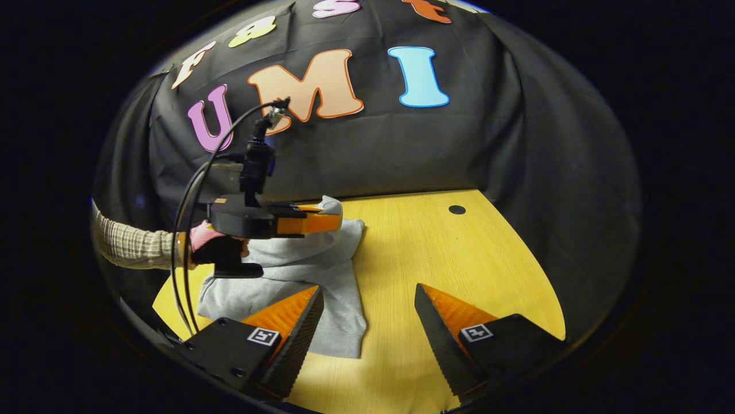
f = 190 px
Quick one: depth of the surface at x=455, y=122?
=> 520 mm
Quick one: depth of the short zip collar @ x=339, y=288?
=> 317 mm
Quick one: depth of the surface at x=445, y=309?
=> 97 mm
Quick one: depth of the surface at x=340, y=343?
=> 224 mm
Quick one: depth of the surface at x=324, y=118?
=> 523 mm
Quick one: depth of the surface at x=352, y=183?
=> 652 mm
